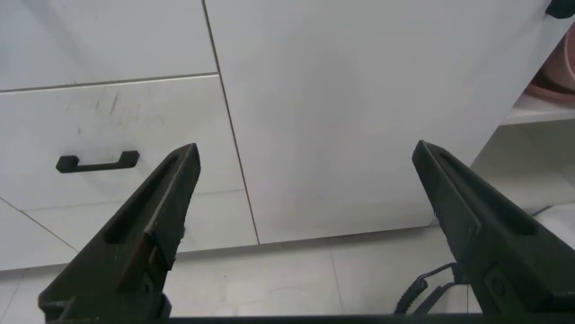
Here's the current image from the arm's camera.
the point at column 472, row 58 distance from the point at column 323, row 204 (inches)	13.1
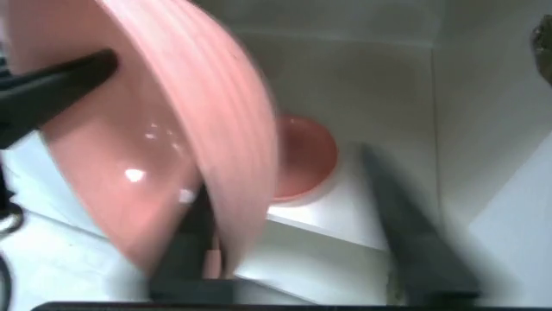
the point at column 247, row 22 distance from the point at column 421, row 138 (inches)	20.2
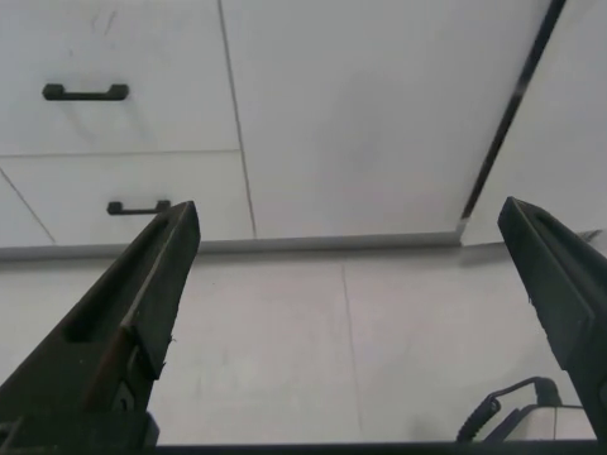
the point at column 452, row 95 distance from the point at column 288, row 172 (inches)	10.8
